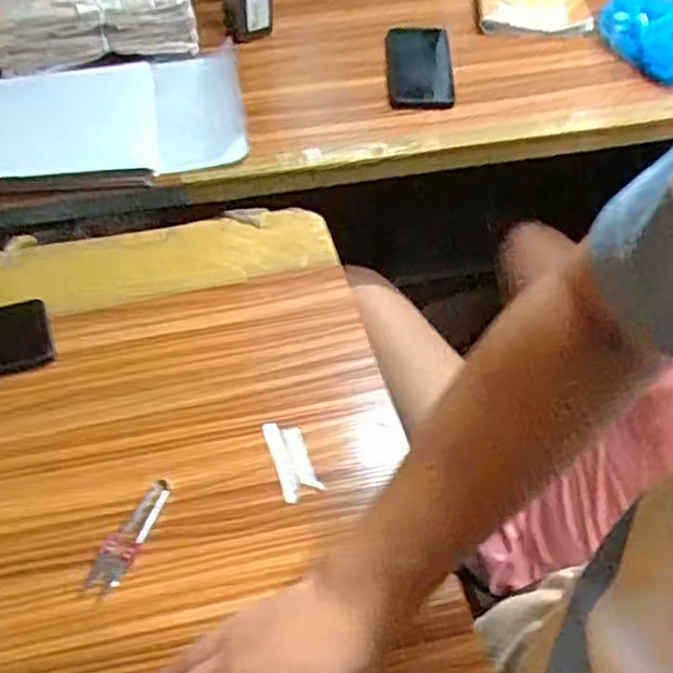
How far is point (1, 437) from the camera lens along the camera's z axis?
1.937 feet

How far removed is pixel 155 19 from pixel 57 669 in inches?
30.17

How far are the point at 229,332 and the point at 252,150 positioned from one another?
25.9 cm

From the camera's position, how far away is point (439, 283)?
1.118 m

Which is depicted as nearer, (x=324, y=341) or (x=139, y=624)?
(x=139, y=624)

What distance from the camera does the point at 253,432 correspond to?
24.01 inches

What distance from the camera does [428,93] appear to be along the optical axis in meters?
1.000

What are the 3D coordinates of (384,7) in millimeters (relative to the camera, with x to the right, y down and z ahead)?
(65, -456, 1073)

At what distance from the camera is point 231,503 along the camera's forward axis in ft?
1.855

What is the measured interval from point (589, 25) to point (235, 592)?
0.898 meters

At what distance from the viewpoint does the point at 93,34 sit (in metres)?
0.902

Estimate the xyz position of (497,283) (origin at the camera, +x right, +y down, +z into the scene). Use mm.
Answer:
(243, -78, 1151)

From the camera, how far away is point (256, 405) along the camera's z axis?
0.627 metres

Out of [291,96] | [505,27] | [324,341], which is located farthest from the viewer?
[505,27]

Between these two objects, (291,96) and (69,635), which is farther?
(291,96)

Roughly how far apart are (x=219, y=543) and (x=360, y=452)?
5.38 inches

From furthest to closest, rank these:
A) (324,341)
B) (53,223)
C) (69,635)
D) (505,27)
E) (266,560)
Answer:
(505,27) > (53,223) > (324,341) > (266,560) > (69,635)

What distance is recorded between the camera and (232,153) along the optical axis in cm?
84.6

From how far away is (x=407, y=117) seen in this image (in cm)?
91.2

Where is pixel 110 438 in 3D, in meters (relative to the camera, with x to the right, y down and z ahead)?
(-0.189, 0.085, 0.596)

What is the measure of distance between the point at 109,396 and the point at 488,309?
705 mm

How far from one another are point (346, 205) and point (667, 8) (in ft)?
1.623
